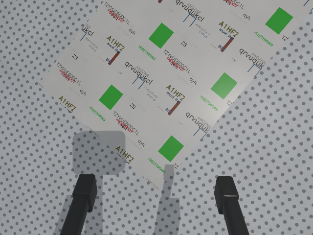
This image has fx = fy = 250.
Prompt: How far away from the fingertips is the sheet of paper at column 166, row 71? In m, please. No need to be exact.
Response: 0.20 meters

